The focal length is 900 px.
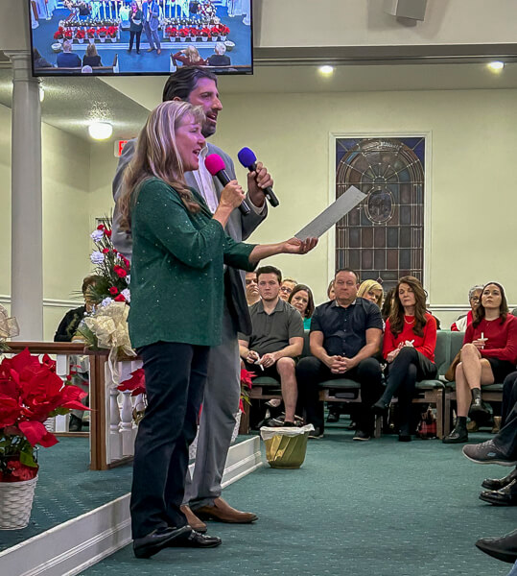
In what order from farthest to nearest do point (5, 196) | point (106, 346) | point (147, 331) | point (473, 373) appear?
1. point (5, 196)
2. point (473, 373)
3. point (106, 346)
4. point (147, 331)

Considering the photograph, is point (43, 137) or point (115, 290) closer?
point (115, 290)

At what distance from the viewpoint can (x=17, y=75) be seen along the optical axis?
666cm

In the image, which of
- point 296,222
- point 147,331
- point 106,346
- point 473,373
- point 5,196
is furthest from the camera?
point 296,222

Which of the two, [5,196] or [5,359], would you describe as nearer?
[5,359]

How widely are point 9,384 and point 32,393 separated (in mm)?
69

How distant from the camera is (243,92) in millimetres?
10891

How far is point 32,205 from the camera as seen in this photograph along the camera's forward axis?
6660 millimetres

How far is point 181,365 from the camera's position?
8.24ft

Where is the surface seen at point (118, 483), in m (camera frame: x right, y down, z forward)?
(-0.58, 0.81, 3.75)

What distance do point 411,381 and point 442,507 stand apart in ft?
8.40

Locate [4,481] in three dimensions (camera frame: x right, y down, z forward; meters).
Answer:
(-0.75, 0.57, 2.66)

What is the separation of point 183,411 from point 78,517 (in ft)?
1.40

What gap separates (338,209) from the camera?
2.63m

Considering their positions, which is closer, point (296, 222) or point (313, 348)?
point (313, 348)

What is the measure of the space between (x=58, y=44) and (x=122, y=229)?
13.0 ft

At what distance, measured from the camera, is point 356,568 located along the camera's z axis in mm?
2490

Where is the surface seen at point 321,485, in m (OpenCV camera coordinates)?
(0.28, 0.89, 4.07)

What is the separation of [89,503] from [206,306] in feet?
3.61

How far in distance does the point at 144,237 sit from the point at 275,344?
394 cm

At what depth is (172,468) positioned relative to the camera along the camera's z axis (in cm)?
263

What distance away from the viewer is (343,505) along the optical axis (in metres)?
3.54

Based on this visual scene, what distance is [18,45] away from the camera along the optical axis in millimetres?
6562
